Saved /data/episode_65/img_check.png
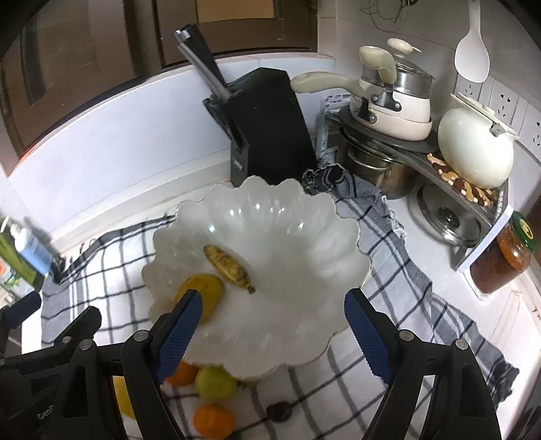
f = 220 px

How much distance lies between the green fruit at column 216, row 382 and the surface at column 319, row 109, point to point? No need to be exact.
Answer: It comes to 50 centimeters.
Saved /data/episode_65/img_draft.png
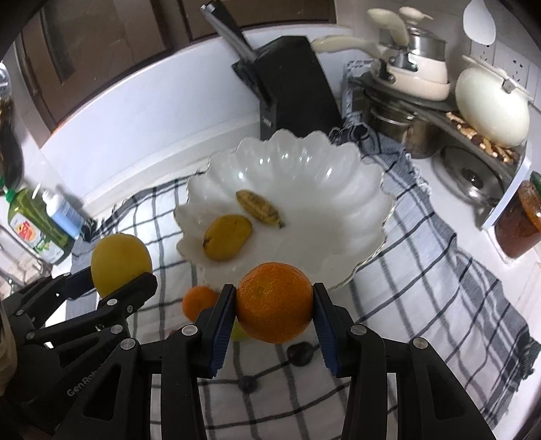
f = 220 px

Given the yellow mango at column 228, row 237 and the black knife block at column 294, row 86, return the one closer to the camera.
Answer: Should be the yellow mango.
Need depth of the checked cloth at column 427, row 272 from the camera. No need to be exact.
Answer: It's about 23 centimeters away.
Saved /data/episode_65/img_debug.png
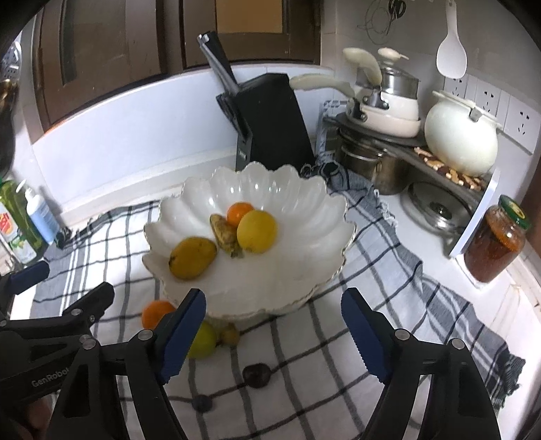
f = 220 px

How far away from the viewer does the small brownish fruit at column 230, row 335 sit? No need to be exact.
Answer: It's 21 centimeters away.
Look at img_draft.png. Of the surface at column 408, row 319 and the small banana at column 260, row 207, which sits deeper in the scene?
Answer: The small banana at column 260, row 207 is the farther one.
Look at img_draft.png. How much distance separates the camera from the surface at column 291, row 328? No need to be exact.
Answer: The surface at column 291, row 328 sits about 10 centimeters away.
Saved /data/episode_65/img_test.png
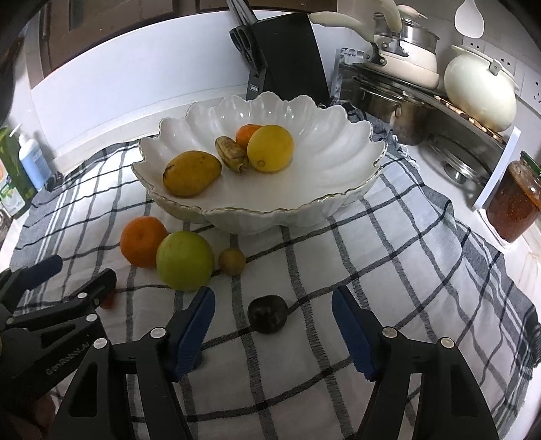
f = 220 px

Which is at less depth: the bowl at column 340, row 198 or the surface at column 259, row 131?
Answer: Going with the bowl at column 340, row 198.
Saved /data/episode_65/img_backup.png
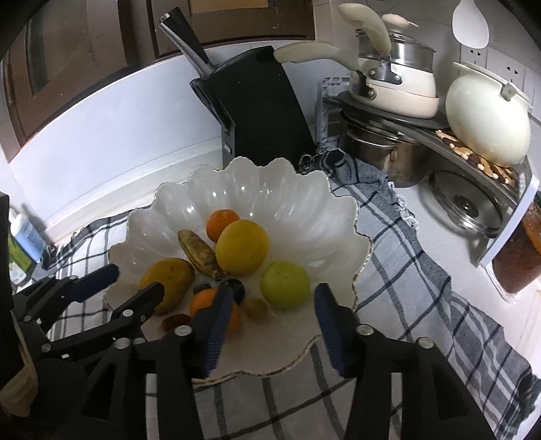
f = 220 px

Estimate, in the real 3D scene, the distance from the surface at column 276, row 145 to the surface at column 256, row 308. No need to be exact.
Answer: Straight line: 25 centimeters.
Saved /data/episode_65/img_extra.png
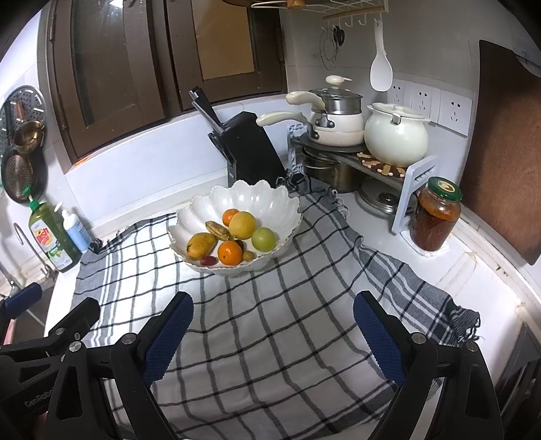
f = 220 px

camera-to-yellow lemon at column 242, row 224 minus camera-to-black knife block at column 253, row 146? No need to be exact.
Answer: Just about -9 centimeters.
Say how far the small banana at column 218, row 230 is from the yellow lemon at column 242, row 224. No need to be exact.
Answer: Around 6 centimeters, point to point.
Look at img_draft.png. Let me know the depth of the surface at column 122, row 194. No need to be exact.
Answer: 44 centimeters or so.
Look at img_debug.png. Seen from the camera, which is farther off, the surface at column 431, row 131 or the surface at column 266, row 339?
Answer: The surface at column 431, row 131 is further.
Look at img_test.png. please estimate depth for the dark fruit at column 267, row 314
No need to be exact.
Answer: About 14 centimeters.
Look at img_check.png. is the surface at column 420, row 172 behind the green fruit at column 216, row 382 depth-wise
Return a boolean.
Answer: True
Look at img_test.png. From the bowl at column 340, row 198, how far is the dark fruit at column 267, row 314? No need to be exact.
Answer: 9 centimeters
